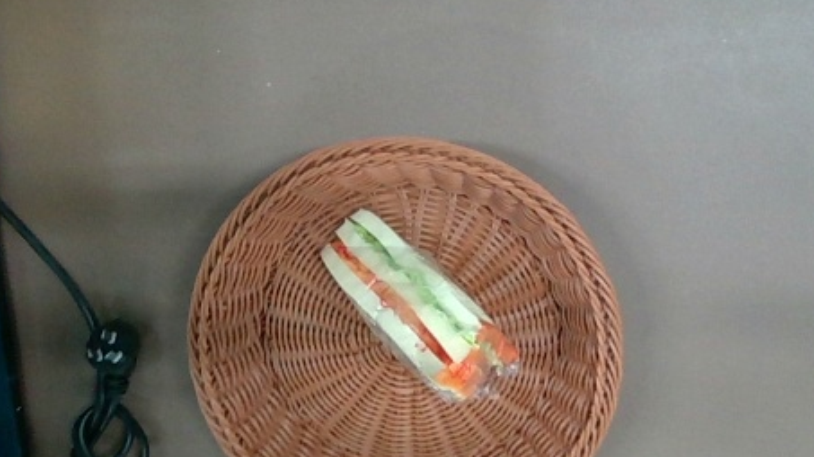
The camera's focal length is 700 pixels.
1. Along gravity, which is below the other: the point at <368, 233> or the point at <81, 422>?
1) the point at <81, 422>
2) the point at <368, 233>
1
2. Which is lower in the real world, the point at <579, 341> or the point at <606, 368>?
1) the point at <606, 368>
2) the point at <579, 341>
2
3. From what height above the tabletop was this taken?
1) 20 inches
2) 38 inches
1
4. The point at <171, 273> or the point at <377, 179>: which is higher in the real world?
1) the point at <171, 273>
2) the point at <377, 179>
2
